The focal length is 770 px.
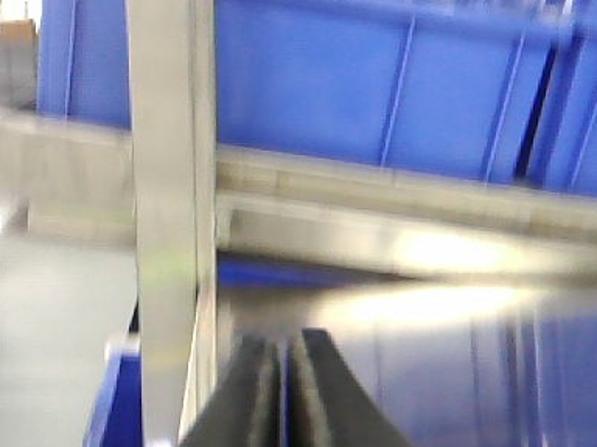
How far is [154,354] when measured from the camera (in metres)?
0.642

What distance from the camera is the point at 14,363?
202.5cm

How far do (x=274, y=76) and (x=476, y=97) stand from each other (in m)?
0.185

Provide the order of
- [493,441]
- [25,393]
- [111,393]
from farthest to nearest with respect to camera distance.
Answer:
[25,393]
[111,393]
[493,441]

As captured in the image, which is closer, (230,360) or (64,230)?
(230,360)

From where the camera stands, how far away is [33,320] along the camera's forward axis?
225.8 cm

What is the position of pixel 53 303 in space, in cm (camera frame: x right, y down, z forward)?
(-75.8, 24.7, 236.2)

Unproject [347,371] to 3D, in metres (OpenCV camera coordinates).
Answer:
(0.006, 0.019, 0.102)

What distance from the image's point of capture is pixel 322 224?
638 millimetres

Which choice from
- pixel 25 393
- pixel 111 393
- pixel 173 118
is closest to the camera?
pixel 173 118

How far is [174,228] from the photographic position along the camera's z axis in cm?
61.4

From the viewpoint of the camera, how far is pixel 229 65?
0.664 m

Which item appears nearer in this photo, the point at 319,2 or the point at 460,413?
the point at 460,413

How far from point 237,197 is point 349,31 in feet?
0.587

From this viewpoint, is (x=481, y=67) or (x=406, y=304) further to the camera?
(x=481, y=67)

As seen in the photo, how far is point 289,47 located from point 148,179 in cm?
17.6

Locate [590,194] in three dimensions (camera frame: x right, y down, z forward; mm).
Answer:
(277, -28, 741)

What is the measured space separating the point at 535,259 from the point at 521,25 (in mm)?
202

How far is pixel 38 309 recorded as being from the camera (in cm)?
232.4

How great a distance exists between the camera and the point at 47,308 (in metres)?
2.338

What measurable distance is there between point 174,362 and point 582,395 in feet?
1.048

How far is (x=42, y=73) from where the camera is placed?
668 millimetres

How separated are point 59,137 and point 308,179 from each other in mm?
214
